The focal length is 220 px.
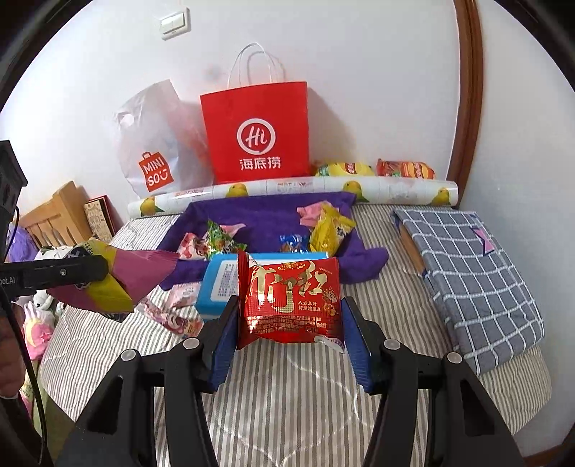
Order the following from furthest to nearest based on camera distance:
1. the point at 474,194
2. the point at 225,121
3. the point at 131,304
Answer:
the point at 474,194
the point at 225,121
the point at 131,304

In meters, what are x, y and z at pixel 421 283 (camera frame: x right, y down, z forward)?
(0.200, 0.061, 0.299)

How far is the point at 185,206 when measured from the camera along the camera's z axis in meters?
0.470

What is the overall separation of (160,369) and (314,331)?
70 mm

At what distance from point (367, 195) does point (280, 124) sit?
0.794 feet

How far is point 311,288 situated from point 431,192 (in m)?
0.491

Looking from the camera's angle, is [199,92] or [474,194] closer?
[199,92]

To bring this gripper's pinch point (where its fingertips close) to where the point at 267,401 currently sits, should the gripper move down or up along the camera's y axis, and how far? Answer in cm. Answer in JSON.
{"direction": "down", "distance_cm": 12.9}

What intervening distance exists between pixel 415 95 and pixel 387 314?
562 millimetres

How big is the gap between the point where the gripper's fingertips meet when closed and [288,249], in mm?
224

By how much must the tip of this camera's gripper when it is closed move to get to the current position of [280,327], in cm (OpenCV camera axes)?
(-0.7, 0.2, -3.1)

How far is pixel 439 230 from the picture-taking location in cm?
35.0

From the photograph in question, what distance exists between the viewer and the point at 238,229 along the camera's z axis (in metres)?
0.384

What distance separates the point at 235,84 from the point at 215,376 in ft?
1.956

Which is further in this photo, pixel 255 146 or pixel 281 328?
pixel 255 146

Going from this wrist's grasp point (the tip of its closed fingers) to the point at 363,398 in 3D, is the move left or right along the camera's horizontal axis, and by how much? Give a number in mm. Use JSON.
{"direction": "right", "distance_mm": 74}

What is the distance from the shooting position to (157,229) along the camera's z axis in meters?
0.457

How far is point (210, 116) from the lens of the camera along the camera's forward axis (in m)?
0.396

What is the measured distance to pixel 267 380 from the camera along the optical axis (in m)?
0.209

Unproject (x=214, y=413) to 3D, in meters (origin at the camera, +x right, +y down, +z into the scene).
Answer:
(-0.084, 0.181, 0.175)

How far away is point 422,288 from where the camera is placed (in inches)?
11.44

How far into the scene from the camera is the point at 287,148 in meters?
0.448

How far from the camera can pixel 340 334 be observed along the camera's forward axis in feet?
0.329

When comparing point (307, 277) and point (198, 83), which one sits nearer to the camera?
point (307, 277)

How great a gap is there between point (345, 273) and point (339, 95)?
1.470 feet

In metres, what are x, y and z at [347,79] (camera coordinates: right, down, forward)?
(0.138, -0.411, 0.427)

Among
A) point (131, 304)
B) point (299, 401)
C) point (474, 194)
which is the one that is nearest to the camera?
point (131, 304)
